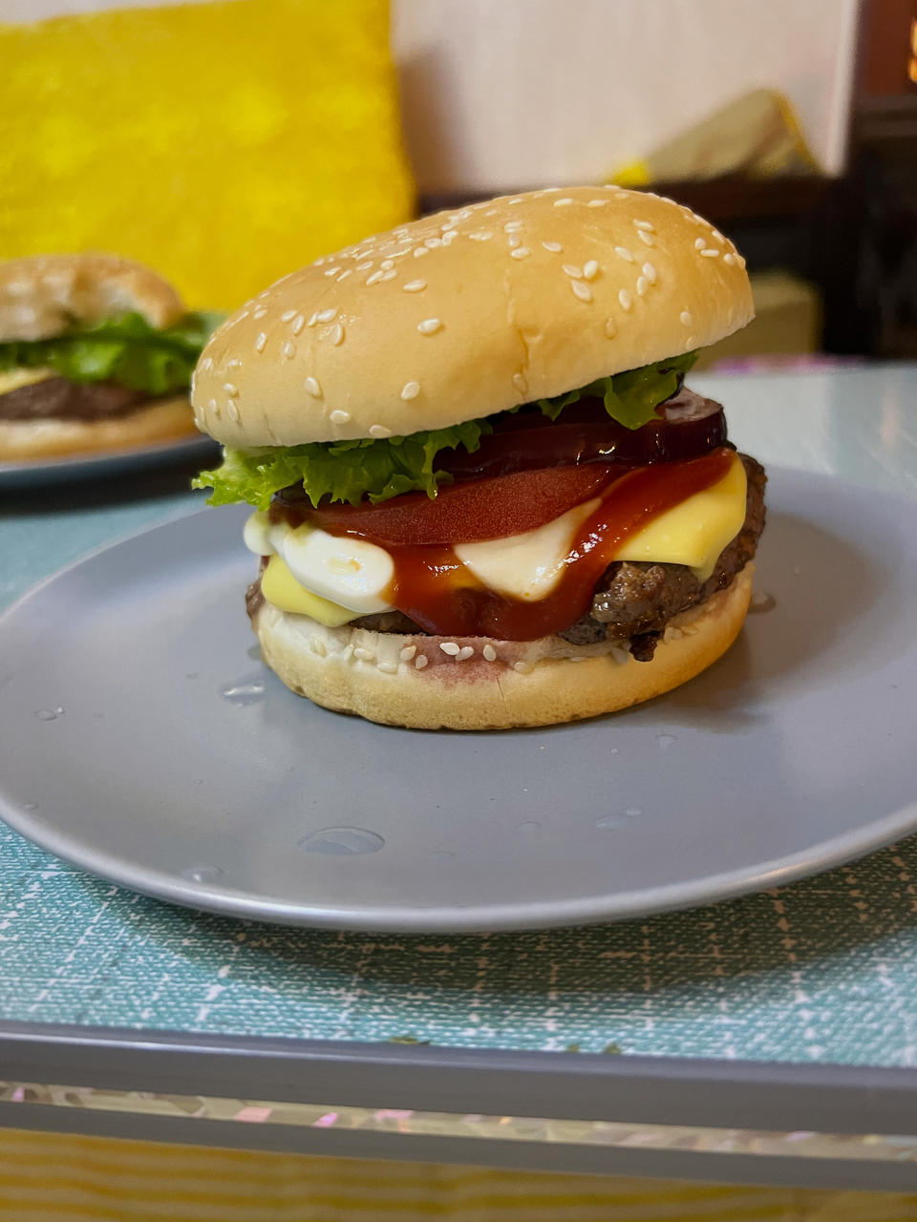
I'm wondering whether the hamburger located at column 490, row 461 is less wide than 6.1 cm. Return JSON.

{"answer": false}

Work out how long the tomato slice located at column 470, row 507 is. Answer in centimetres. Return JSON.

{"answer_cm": 6.3}

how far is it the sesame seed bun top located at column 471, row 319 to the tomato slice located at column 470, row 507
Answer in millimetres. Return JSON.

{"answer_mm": 39}

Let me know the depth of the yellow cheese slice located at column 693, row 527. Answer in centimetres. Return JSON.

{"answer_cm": 31.8}

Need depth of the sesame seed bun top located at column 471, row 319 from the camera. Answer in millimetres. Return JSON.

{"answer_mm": 304}

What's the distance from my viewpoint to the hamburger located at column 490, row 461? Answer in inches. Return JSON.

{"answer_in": 12.7}

